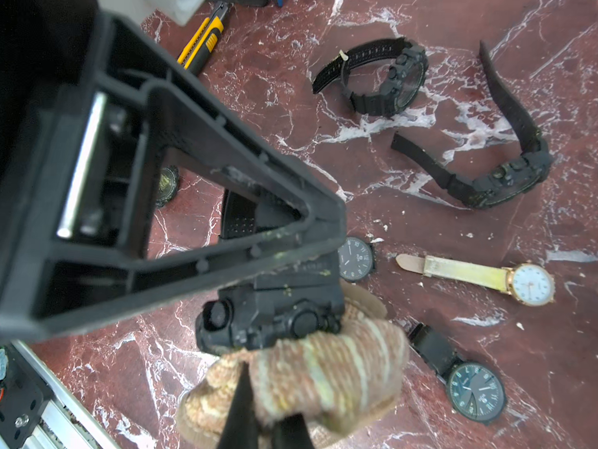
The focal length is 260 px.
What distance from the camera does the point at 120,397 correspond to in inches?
10.95

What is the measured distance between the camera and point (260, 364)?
0.07 meters

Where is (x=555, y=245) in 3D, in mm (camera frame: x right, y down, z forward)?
(211, 16, 254)

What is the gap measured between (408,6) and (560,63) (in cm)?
15.3

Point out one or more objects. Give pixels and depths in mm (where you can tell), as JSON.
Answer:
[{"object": "utility knife", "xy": [204, 39], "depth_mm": 332}, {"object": "white dial", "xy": [530, 284], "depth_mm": 242}, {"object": "chunky black watch", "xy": [238, 215]}]

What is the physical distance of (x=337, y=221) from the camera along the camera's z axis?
86mm

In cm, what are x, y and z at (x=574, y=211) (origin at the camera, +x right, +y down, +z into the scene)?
(22.7, -1.0, 25.7)

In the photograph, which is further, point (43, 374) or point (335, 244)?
point (43, 374)

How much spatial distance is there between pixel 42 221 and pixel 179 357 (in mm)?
288

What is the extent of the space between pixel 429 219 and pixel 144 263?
0.879 feet

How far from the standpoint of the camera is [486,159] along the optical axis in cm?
27.4

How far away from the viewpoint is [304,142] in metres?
0.30

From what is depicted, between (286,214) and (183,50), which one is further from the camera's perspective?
(183,50)

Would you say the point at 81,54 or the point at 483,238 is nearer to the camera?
the point at 81,54

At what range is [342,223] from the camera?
8.7 centimetres

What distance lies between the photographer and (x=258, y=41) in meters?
0.34

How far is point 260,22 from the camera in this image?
342 mm

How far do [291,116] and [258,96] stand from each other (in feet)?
0.17
